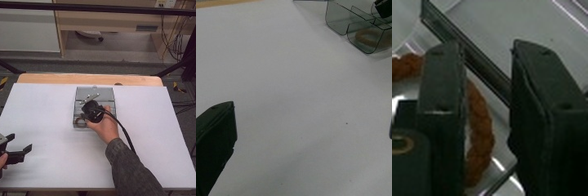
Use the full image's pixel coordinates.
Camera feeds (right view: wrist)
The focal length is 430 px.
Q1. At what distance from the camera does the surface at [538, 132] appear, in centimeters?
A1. It's 8.0 cm away.

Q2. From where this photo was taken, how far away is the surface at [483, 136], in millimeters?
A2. About 128 mm.

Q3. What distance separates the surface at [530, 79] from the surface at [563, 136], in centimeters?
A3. roughly 1.6 cm

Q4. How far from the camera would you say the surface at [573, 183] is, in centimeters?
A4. 7.8 cm from the camera.

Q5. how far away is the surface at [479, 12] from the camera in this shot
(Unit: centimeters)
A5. About 16.5 cm.

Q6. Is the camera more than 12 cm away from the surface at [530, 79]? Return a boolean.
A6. false

